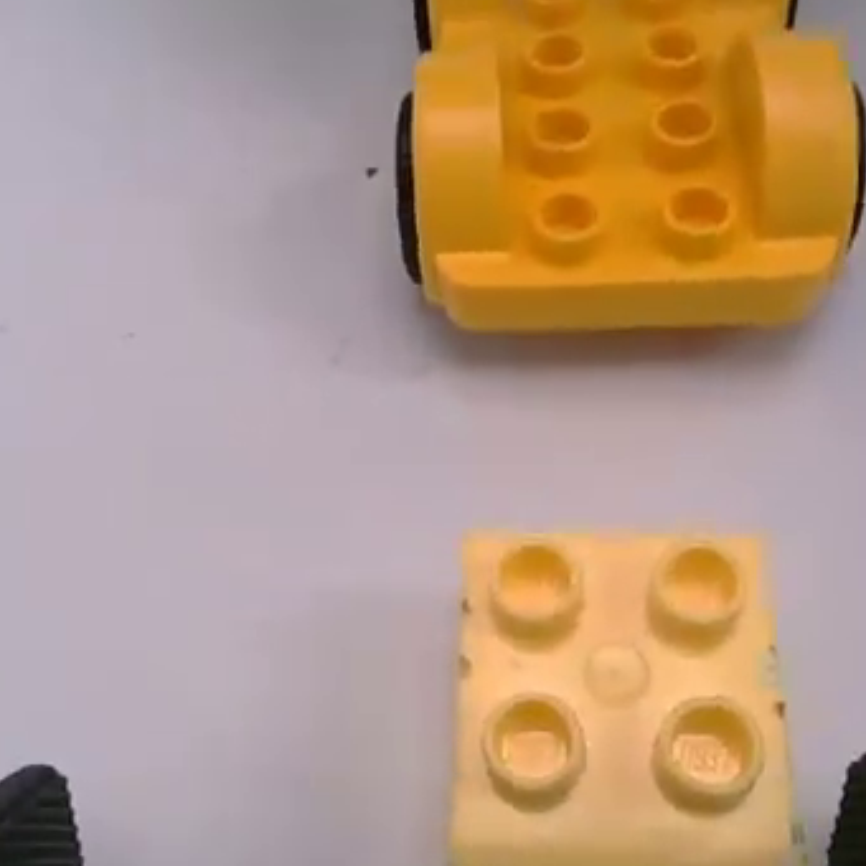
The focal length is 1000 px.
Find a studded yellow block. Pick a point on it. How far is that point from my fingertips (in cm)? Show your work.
Where the fingertips would meet: pixel (458, 816), depth ≈ 9.5 cm
Studded yellow block: pixel (626, 846), depth ≈ 8.9 cm
Forward = object depth - fingertip depth = 8.9 - 9.5 = -0.6 cm
Right of the fingertips ≈ 1.5 cm
Down from the fingertips ≈ 0.1 cm
Straight-line distance = √(forward² + right² + down²) = √((-0.6)² + 1.5² + 0.1²) = 1.6 cm
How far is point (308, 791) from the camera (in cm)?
11.4
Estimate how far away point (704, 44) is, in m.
0.14
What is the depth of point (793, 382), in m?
0.14
